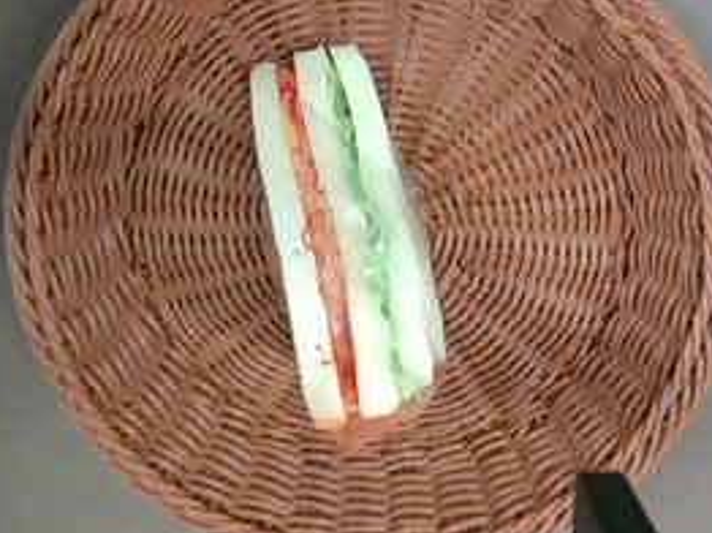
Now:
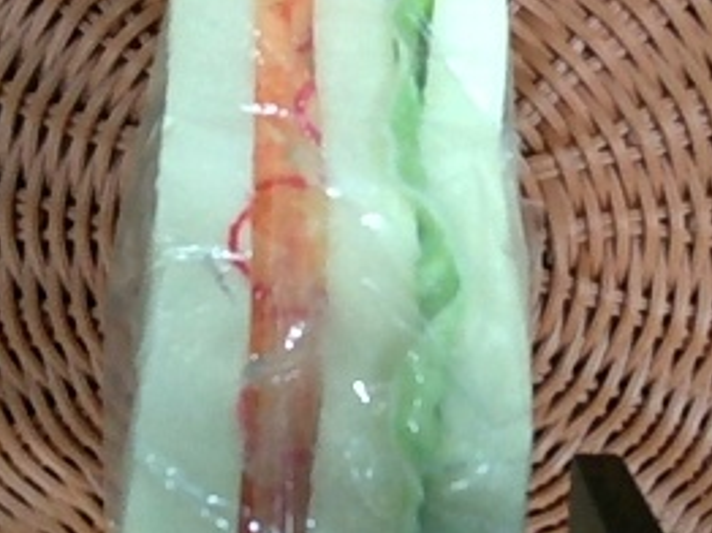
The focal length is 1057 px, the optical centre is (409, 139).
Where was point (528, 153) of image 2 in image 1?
[436, 156]
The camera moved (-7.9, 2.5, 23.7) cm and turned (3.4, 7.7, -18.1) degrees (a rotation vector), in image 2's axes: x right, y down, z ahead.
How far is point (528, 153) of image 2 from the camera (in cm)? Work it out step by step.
Match in image 1: (436, 156)
Lens distortion: small
Corrected for the turn = (436, 156) rotated by (-3.4, -7.7, 18.1) degrees = (279, 203)
Parallax in x = 279 − 528 = -249 px
Pixels from centre = 279 − 409 = -130 px
Depth = (focal length × move right − pixels from centre × move ahead) ÷ parallax = (1057 × (-7.9) − (-130) × 23.7) ÷ (-249) = (-8350.3 − (-3081)) ÷ (-249) = -5269.3 ÷ (-249) = 21.2 cm
